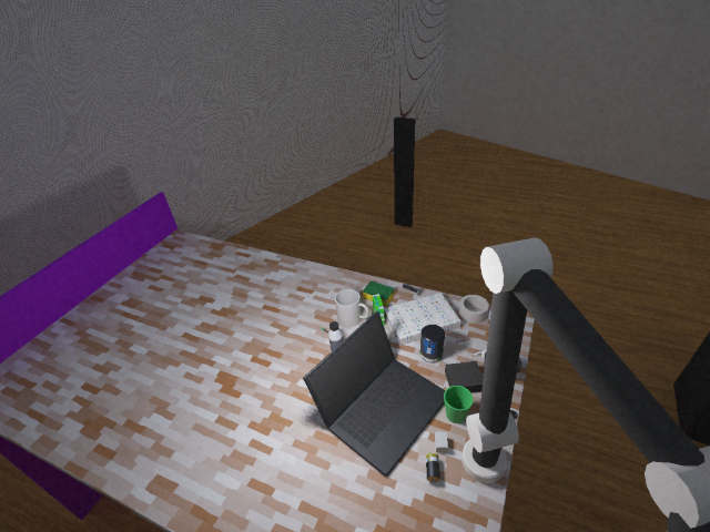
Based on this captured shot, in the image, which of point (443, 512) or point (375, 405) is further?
point (375, 405)

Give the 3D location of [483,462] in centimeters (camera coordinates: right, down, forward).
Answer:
(31.7, 48.7, 103.8)

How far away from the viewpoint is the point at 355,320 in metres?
1.486

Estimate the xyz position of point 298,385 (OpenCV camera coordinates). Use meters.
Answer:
(-0.176, 0.375, 1.319)

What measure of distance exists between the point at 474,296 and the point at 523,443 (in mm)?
1036

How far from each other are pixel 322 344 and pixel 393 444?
434mm

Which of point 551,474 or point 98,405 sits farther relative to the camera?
point 551,474

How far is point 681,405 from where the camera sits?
211.6 centimetres

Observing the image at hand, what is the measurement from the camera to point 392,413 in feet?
3.956

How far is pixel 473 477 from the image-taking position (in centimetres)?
105.9

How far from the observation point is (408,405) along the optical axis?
122.5 cm

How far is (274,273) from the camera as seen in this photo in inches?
69.35

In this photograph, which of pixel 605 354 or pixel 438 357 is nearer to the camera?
pixel 605 354

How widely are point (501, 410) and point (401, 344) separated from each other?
53.3 cm

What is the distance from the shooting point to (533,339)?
8.437ft

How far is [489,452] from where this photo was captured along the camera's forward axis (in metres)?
1.000

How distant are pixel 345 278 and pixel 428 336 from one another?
0.515 m
